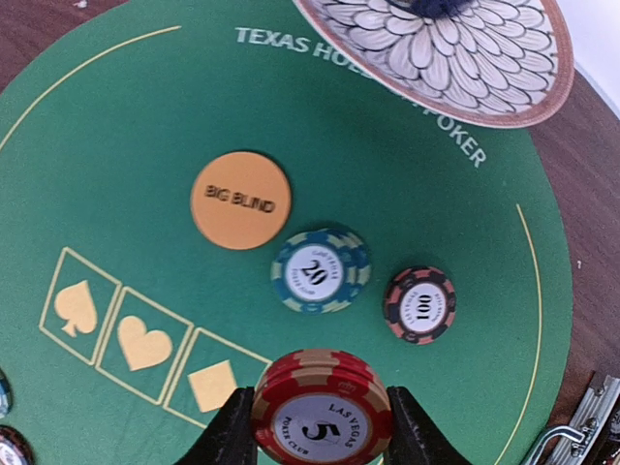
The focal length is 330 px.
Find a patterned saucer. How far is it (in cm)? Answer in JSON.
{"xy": [489, 65], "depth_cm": 17.4}
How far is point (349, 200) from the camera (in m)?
0.169
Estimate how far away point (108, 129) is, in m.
0.154
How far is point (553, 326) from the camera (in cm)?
18.5
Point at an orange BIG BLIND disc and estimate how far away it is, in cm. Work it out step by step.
Position in the image: (242, 191)
Edge pixels: (191, 201), (290, 201)
Size in pixels = 290 - 191 = 99 px
Physical size ≈ 5.0 cm
Distance from the camera = focal length · physical size / size in pixels = 330 · 5.0 / 99 = 16.7 cm
